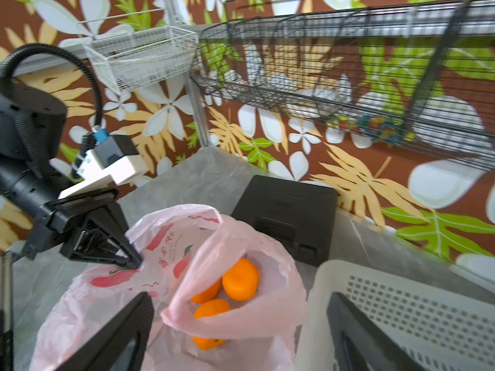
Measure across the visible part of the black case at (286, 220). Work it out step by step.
True span ≈ 22.7 cm
Opposite edges: (233, 211), (332, 228)
Span in the image = sqrt((332 - 233)^2 + (228 - 211)^2) = 100 px
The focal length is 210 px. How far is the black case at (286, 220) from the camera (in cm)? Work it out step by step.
Distance = focal length * true span / span in the image = 210 * 22.7 / 100 = 47.7 cm
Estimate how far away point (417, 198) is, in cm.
42.6
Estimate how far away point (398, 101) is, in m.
0.365
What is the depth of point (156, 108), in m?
0.760
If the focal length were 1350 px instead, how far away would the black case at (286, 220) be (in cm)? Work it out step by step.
Distance = focal length * true span / span in the image = 1350 * 22.7 / 100 = 306.4 cm
